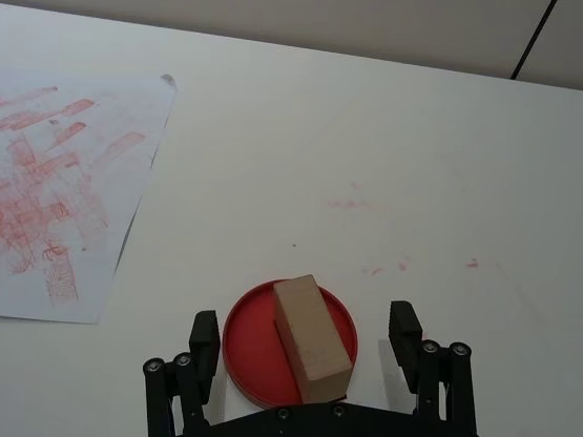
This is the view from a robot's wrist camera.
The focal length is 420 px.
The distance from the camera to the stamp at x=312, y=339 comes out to 17.4 cm.
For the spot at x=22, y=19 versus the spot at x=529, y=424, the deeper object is the spot at x=22, y=19.
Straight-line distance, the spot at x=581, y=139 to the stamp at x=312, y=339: 28.0 cm.
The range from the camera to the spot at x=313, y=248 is 24.7 cm.
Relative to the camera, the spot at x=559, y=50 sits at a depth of 33.8 cm.
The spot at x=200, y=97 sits 31.3 cm from the camera.
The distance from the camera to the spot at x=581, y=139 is 31.4 cm.
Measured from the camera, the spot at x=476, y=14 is 32.7 cm away.
